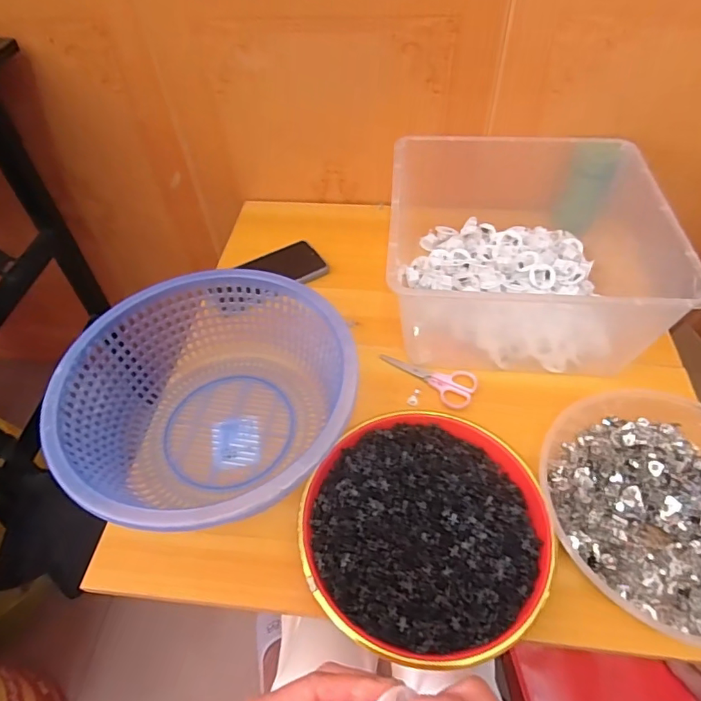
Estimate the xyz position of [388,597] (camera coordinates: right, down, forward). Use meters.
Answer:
(0.031, 0.203, 0.396)

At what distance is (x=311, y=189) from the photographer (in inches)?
30.88

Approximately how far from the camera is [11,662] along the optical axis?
82.6 cm

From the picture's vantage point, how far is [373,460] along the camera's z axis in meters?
0.47

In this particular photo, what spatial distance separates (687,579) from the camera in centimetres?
41.0

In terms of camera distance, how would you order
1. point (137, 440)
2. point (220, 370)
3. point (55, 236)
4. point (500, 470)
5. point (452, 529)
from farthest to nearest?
point (55, 236)
point (220, 370)
point (137, 440)
point (500, 470)
point (452, 529)

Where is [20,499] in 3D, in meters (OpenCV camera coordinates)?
(-0.509, 0.230, 0.744)

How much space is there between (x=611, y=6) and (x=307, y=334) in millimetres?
507

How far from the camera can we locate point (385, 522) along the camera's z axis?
43.2 cm

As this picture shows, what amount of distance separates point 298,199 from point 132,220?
1.082ft

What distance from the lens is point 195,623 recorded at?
0.83m

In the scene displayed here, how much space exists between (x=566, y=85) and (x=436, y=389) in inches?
16.97

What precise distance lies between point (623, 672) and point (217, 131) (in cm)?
99.3

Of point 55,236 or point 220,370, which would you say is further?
point 55,236

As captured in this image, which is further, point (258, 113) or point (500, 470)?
point (258, 113)

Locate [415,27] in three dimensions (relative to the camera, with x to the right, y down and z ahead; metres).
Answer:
(0.079, -0.393, 0.588)

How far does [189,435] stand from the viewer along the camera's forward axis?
52.0 cm

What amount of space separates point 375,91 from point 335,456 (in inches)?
19.25

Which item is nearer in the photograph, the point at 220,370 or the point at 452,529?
the point at 452,529

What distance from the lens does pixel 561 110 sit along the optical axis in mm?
647

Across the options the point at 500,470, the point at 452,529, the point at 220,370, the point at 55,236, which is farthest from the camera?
the point at 55,236

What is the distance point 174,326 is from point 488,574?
0.41m

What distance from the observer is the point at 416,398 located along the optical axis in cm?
53.8
